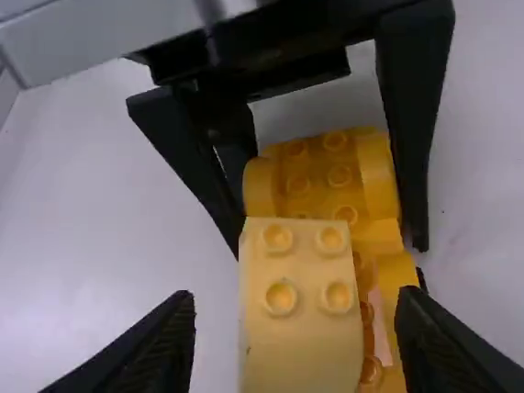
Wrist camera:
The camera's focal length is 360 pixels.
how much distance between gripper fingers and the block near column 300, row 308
approximately 0.2cm
